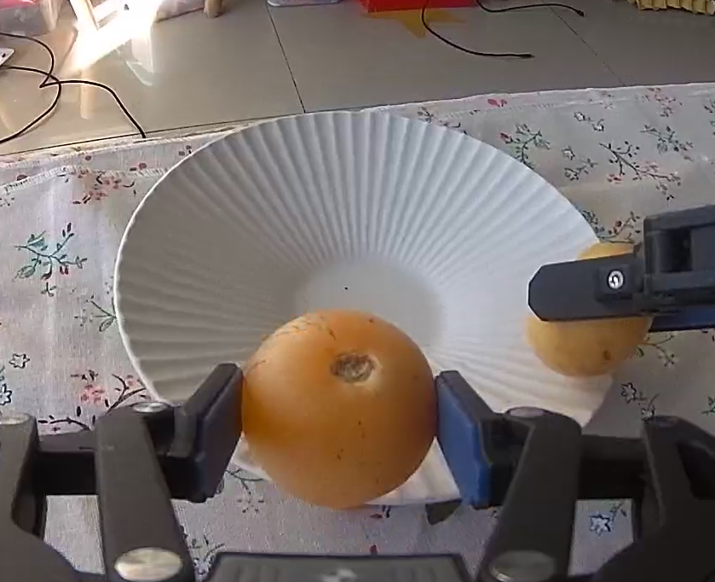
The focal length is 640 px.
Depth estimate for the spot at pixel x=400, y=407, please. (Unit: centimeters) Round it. Around 15 cm.
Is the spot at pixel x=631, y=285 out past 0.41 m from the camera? No.
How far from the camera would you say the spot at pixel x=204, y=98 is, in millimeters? Around 914 mm.
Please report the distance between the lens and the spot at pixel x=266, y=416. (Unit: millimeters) Around 148 mm.
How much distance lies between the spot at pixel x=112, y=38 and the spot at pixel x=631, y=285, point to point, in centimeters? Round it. Around 107 cm.
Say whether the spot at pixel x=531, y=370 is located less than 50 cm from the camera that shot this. Yes.
